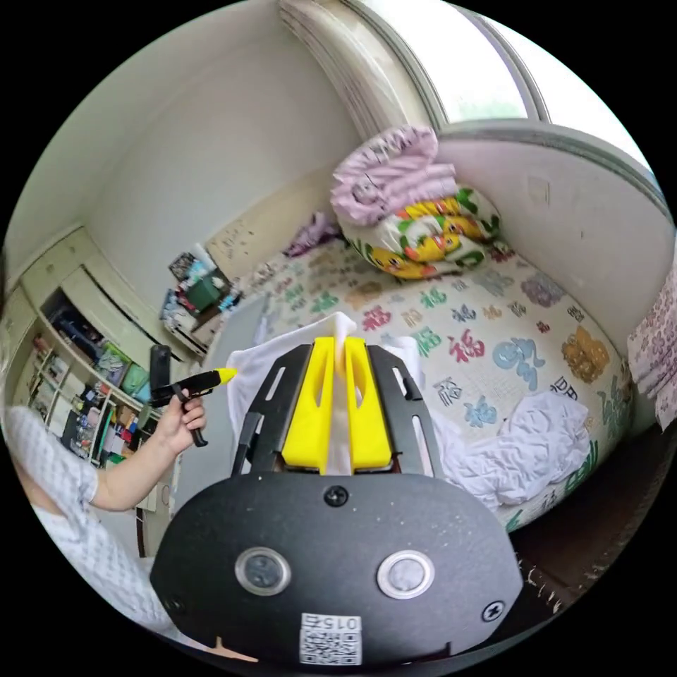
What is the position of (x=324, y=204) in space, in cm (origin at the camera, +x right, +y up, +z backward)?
(-16.6, 144.5, -173.0)

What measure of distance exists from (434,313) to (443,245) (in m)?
0.308

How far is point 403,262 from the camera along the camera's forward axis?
2.573 ft

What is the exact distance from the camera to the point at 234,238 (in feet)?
5.857

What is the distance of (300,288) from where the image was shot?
131.8 centimetres

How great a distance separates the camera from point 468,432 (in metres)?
0.427

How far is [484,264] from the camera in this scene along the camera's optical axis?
76.5 cm

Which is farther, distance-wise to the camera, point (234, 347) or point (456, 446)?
point (234, 347)

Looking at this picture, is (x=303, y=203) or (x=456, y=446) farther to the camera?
(x=303, y=203)

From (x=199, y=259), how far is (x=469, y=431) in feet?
8.619

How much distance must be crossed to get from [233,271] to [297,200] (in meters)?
1.048

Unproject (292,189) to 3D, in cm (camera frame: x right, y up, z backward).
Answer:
(-47.7, 155.7, -159.2)

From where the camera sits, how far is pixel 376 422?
0.231 feet

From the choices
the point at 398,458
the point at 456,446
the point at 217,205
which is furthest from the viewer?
the point at 217,205

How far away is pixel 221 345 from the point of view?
1.295 m

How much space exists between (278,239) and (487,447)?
90.42 inches

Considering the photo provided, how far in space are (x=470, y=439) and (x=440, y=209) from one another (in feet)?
2.775

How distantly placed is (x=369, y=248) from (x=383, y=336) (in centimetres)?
41.4

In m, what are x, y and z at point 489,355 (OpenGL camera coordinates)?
(0.477, -0.030, -0.529)

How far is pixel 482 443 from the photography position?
1.269ft

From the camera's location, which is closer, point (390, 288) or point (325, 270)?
point (390, 288)

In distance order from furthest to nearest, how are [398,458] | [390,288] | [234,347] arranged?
1. [234,347]
2. [390,288]
3. [398,458]

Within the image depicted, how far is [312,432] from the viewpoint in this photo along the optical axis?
0.068 metres
